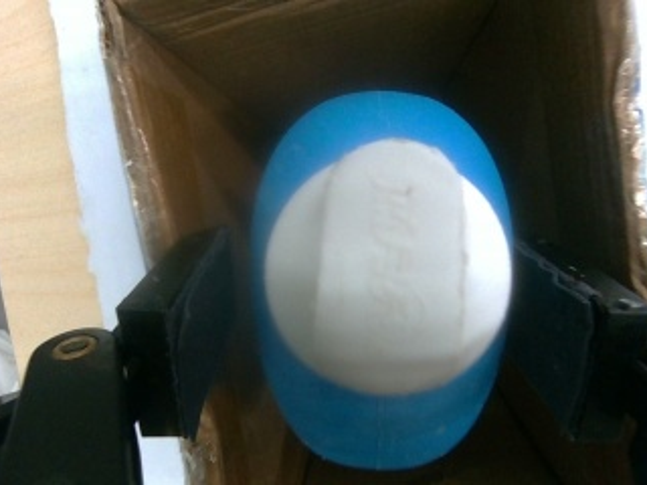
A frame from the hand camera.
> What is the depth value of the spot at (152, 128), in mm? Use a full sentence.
The range from the camera to the spot at (152, 128) is 95 mm.
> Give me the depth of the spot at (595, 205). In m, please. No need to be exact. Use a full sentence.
The spot at (595, 205) appears at a camera distance of 0.09 m.
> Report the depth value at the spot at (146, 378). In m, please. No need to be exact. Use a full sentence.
The spot at (146, 378) lies at roughly 0.07 m from the camera.
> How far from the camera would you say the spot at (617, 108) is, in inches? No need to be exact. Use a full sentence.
Relative to the camera, the spot at (617, 108) sits at a depth of 3 in.
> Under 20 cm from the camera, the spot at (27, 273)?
No.
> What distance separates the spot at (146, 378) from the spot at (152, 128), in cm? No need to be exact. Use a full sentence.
The segment joining the spot at (146, 378) and the spot at (152, 128) has a length of 5 cm.
